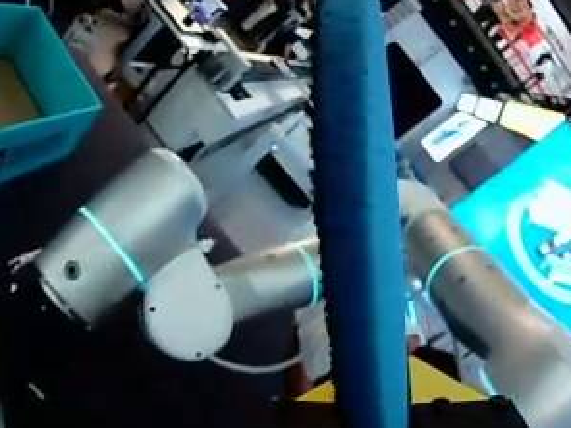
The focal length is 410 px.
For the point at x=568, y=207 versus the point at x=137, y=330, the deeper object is the point at x=568, y=207.
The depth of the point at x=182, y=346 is 0.36 meters.
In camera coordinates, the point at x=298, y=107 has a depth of 4.09 meters.
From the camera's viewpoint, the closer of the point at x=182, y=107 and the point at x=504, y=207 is the point at x=504, y=207.
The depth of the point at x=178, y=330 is 0.36 meters.
